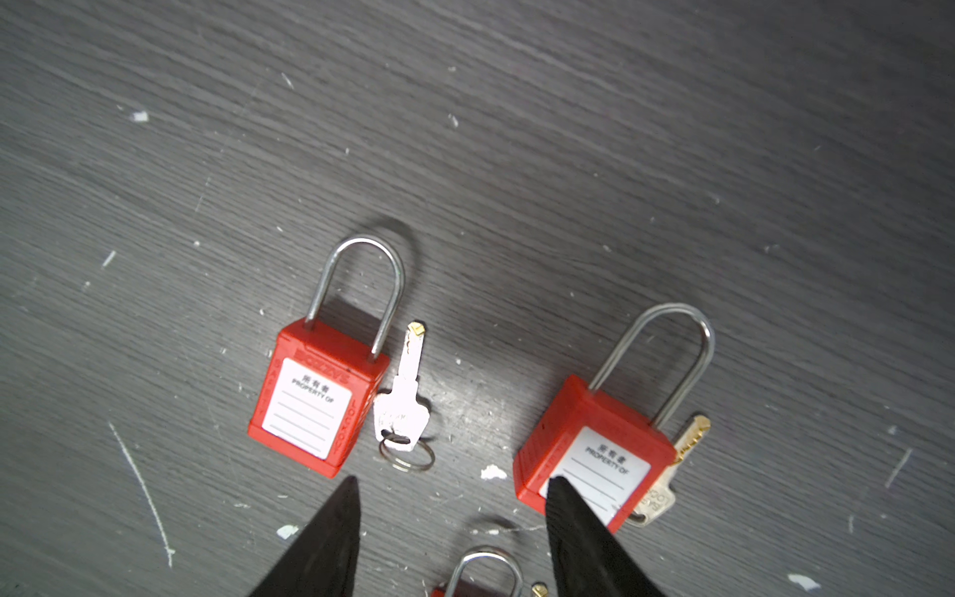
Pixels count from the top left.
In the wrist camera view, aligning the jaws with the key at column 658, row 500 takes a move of 8.5 cm to the right and 4.4 cm down.
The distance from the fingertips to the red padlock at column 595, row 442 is 5.4 cm.
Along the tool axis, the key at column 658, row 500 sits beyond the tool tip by 2.6 cm.
